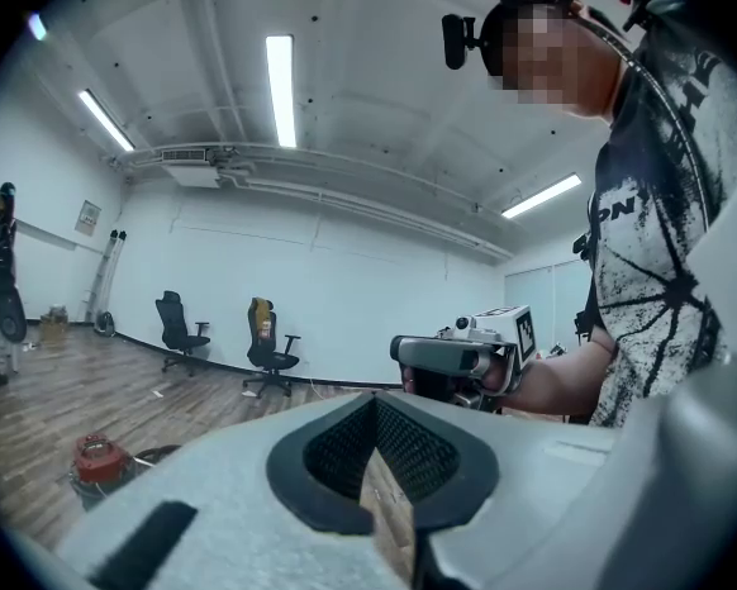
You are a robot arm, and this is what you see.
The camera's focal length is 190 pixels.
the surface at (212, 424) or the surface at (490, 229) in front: the surface at (212, 424)
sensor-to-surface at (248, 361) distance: 2.54 metres
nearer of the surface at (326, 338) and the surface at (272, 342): the surface at (272, 342)
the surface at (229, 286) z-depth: 2.58 metres
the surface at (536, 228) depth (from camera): 2.85 metres
